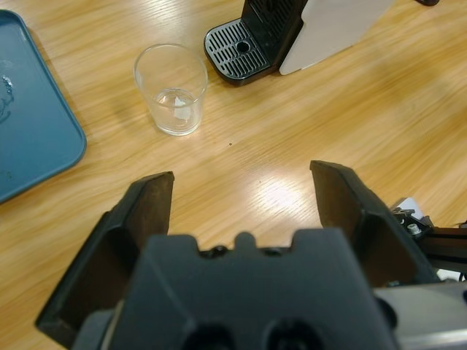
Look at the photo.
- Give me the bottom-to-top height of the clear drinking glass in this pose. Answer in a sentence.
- Its top is 76 mm up.
